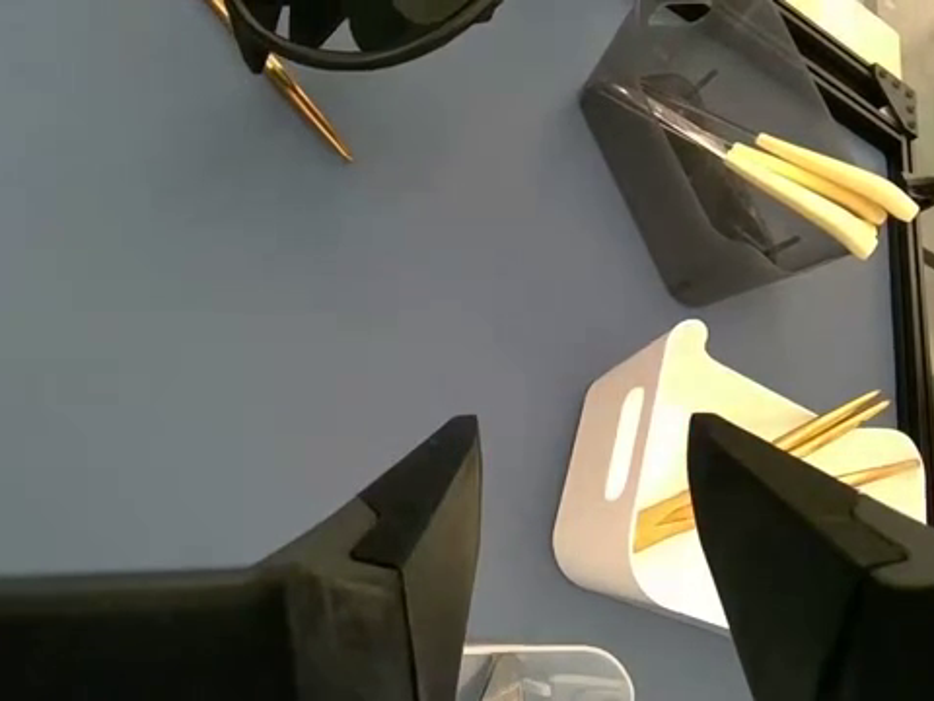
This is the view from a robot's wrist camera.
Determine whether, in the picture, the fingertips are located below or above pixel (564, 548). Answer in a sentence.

The fingertips appear above pixel (564, 548) in the picture.

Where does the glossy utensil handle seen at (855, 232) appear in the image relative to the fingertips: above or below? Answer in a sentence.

In the image, the glossy utensil handle seen at (855, 232) is above the fingertips.

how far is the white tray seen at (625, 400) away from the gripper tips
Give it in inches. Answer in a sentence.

Measured from the fingertips, the white tray seen at (625, 400) is 8.7 inches away.

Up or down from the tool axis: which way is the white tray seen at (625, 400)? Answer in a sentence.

To aim directly at the white tray seen at (625, 400), the end effector must shift, in its own frame, down.

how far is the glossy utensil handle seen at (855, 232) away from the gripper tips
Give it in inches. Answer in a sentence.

Measured from the fingertips, the glossy utensil handle seen at (855, 232) is 14.1 inches away.

